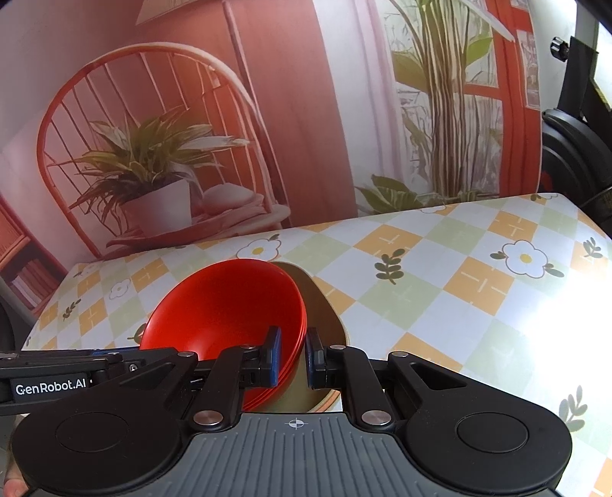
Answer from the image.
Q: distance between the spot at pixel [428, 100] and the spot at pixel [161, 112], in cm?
40.3 cm

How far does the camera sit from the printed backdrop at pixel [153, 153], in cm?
39.2 cm

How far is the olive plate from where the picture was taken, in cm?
19.0 cm

